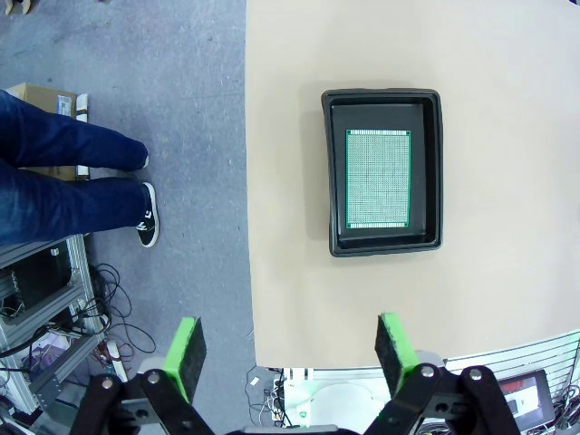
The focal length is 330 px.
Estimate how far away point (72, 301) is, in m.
1.175
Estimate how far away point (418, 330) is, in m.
0.430
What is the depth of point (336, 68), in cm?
35.9
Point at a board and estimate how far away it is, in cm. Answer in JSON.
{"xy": [378, 177], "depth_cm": 38.3}
